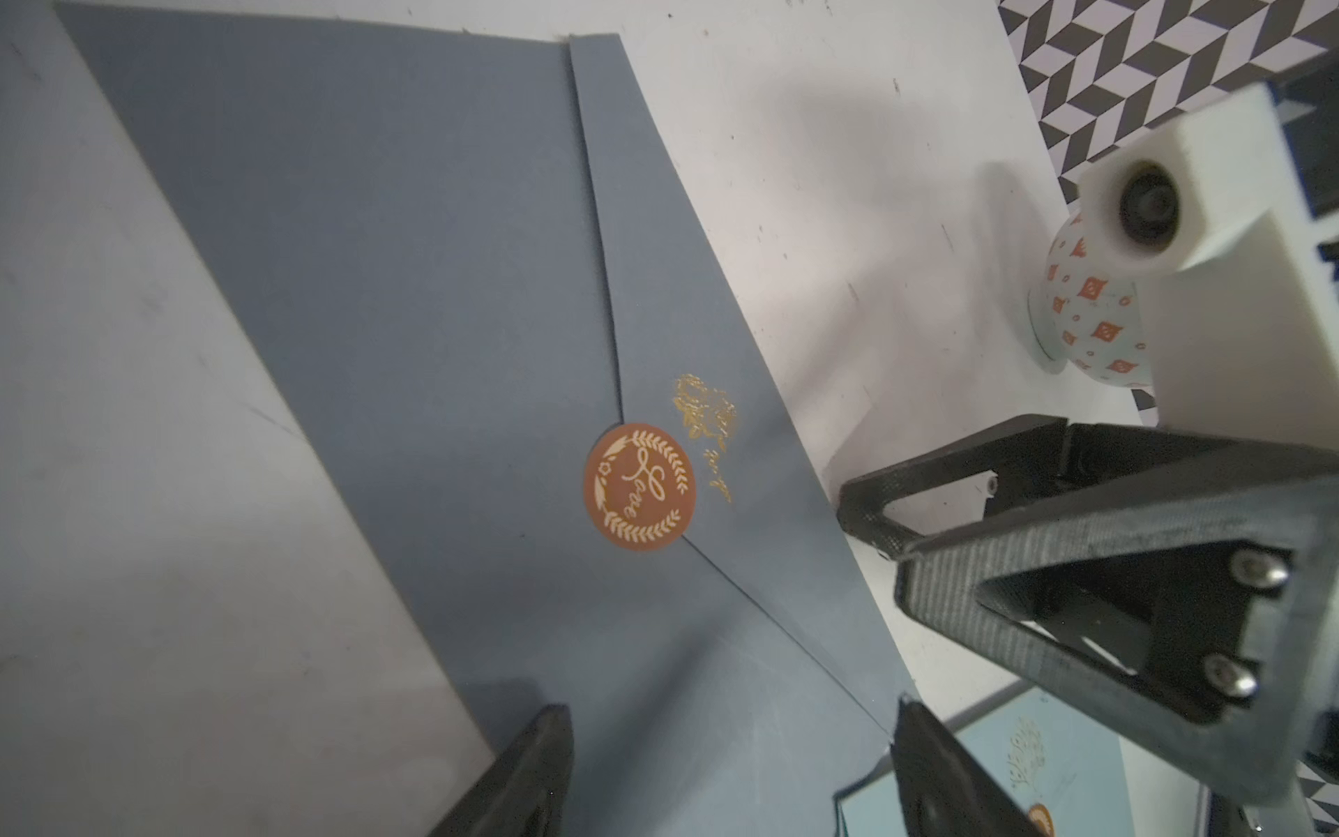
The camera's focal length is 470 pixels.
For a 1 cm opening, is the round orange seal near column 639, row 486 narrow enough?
no
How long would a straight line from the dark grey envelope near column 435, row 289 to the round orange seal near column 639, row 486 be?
6.3 cm
